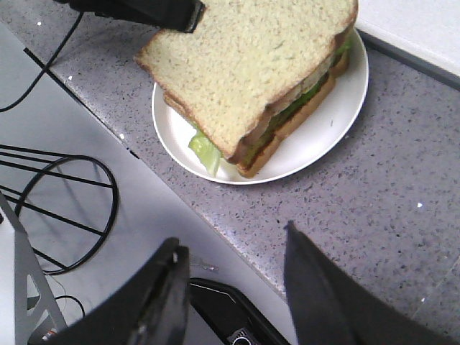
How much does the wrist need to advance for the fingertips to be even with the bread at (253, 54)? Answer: About 15.3 cm along the axis.
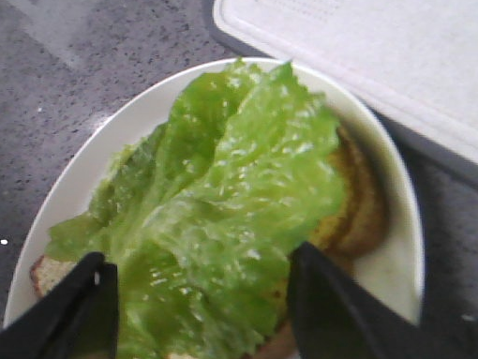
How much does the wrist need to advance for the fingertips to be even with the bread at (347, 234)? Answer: About 2.6 cm along the axis.
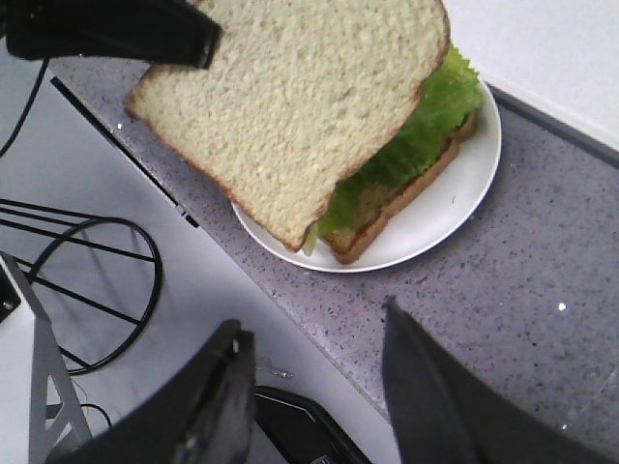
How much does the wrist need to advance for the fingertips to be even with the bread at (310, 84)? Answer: About 12.6 cm along the axis.
